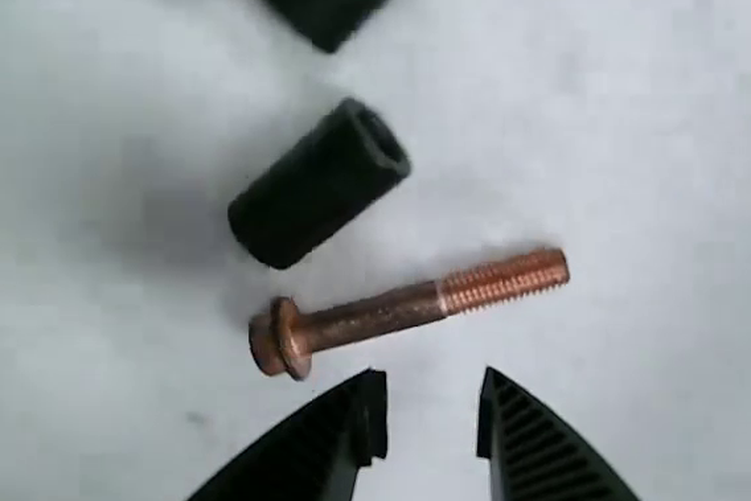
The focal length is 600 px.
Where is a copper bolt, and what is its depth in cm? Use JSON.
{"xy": [287, 337], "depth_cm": 14.7}
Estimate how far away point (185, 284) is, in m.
0.147
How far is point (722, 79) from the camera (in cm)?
12.3
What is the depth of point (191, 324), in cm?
15.5
